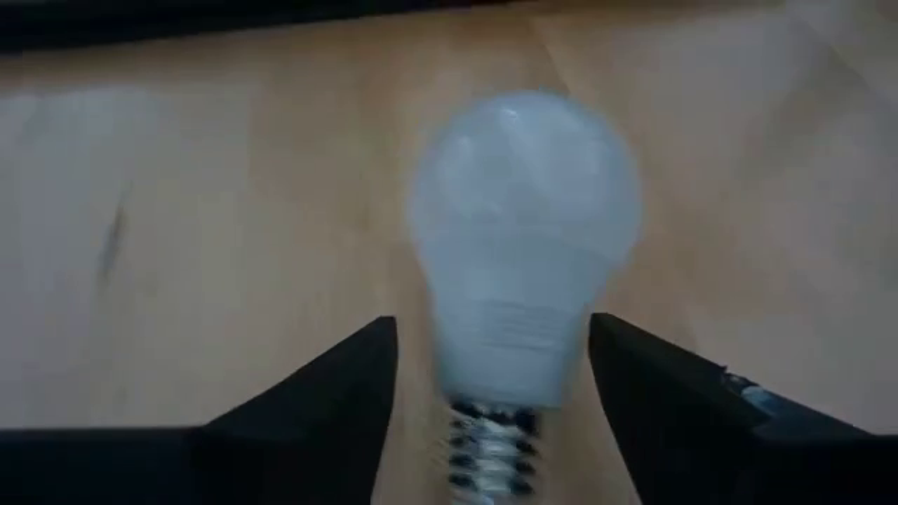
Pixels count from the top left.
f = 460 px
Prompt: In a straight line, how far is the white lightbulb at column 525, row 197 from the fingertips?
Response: 1.3 inches.

